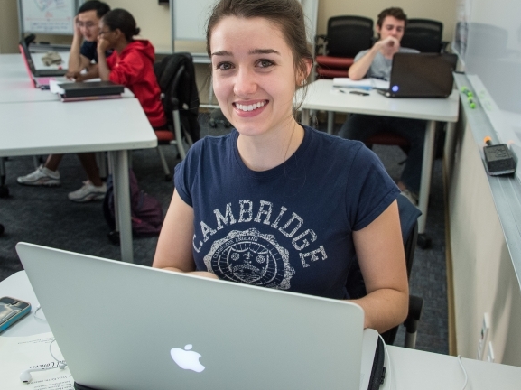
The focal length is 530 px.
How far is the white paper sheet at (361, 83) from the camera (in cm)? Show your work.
Endpoints: (332, 83), (389, 84)
True size: about 37.0 cm
Size in the image = sqrt((389 - 332)^2 + (84 - 83)^2) = 57 px
Depth = focal length * true size / size in the image = 530 * 37.0 / 57 = 344.0 cm
